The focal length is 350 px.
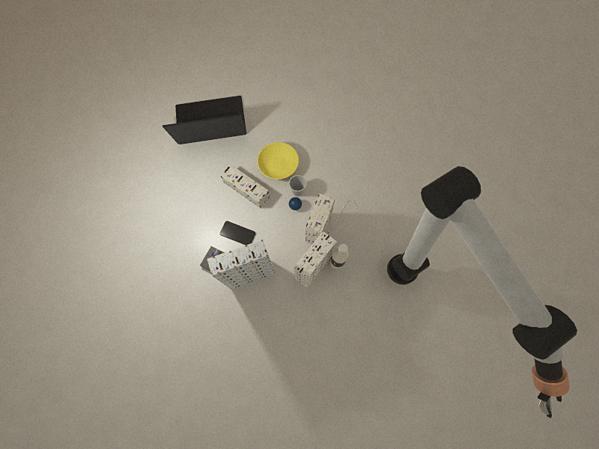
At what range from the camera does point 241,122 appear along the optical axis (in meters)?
1.500

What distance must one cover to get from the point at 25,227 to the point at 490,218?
1.987 metres

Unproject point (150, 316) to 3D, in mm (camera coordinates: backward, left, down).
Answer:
(-1385, 588, 361)

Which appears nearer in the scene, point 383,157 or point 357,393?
point 357,393

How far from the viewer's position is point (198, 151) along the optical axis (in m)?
1.613

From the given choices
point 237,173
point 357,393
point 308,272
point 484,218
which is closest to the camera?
point 484,218

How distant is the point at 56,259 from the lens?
1460 millimetres

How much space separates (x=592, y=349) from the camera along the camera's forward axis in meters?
1.334

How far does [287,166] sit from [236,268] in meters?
0.615

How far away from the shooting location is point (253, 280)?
4.611ft

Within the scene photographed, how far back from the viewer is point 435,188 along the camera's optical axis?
2.680 ft

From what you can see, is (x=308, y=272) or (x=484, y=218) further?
(x=308, y=272)

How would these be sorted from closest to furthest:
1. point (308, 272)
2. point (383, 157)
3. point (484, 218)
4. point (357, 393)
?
point (484, 218) < point (308, 272) < point (357, 393) < point (383, 157)

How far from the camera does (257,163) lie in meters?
1.535

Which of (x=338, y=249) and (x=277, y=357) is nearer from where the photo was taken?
(x=338, y=249)

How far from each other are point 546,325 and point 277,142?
1171mm

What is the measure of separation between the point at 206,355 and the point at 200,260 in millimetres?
372

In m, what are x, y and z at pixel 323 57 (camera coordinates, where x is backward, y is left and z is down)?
(-1.775, -0.123, -0.840)

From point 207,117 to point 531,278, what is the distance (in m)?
1.566

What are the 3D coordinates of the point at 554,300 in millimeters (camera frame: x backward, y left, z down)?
(-1392, -1009, 301)

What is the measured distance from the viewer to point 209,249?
4.726ft

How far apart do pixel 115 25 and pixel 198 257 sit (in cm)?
136.1

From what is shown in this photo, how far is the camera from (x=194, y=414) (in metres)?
1.276
